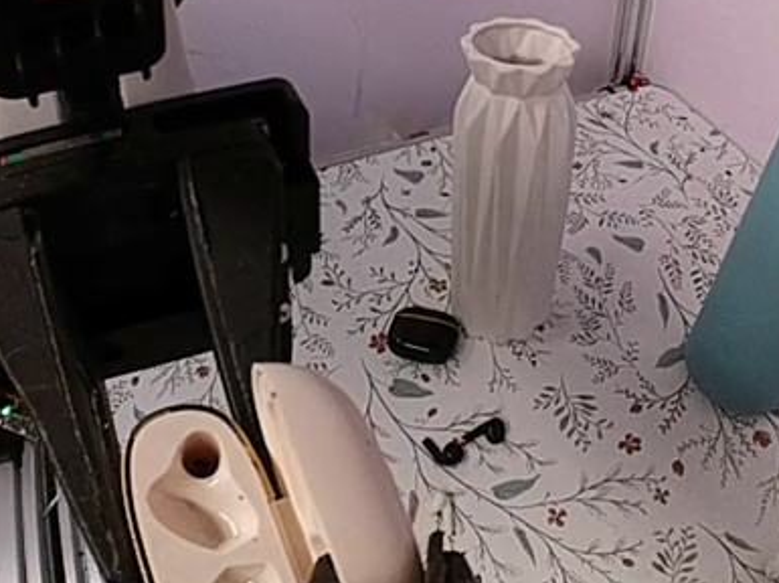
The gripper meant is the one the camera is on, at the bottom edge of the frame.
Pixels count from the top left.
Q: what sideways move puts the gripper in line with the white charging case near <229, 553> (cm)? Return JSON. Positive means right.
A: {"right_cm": -2.5}
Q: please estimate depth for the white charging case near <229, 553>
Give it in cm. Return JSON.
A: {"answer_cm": 9.6}
